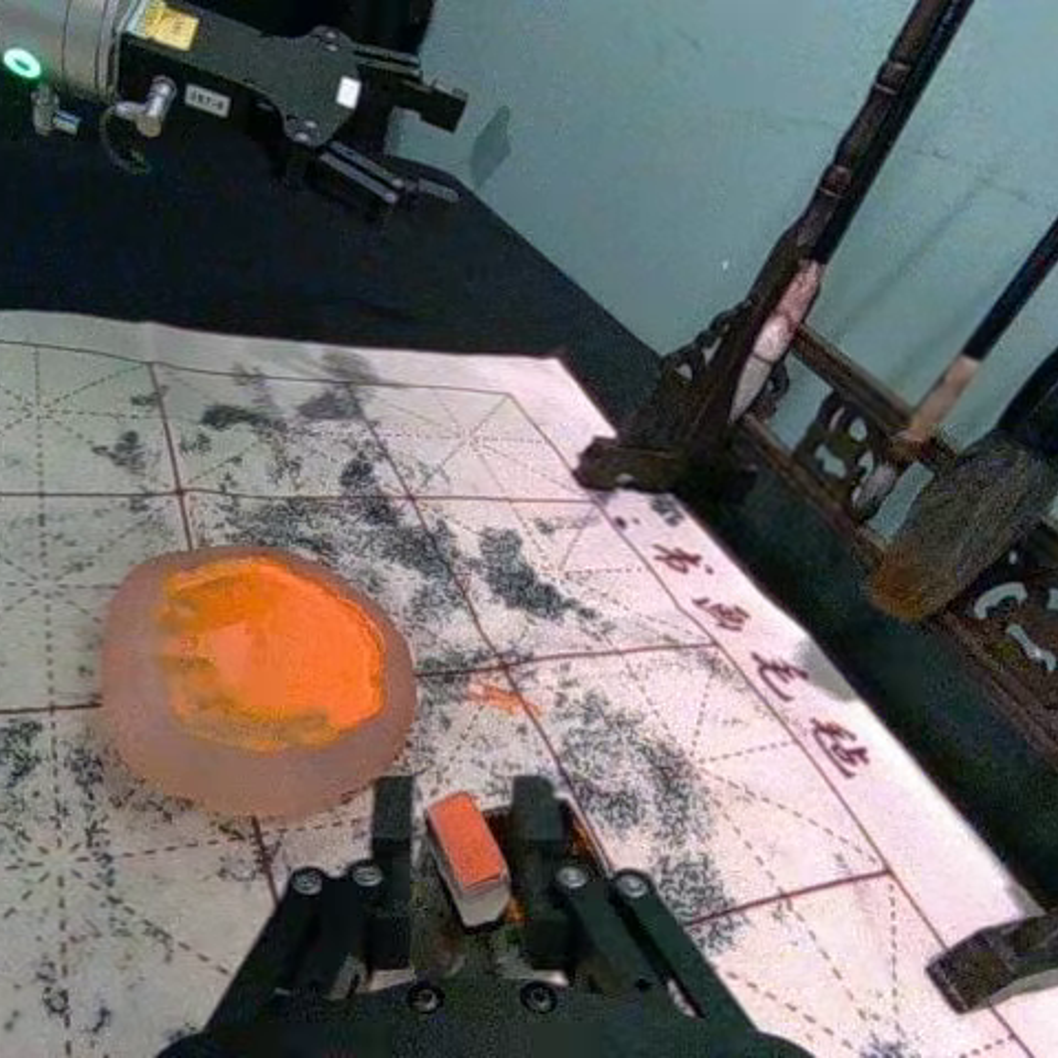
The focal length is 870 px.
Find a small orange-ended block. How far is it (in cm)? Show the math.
Position in the image: (468, 858)
Endpoints: (440, 872), (498, 846)
Span in pixels = sqrt((498 - 440)^2 + (872 - 846)^2) = 64 px
Physical span ≈ 1.1 cm
Depth = focal length * physical span / span in pixels = 870 * 1.1 / 64 = 15.0 cm
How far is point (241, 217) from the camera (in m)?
0.594
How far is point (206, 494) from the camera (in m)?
0.337
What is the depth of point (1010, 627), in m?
0.293
